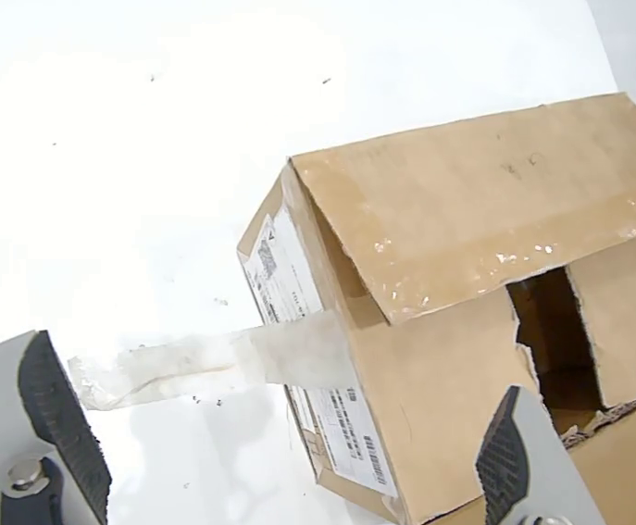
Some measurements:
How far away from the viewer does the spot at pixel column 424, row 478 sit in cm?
25.5 centimeters
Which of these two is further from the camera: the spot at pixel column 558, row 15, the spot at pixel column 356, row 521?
the spot at pixel column 558, row 15
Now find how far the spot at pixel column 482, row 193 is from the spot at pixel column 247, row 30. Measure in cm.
31.6 centimeters
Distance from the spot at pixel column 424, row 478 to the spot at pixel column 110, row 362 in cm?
26.1 centimeters
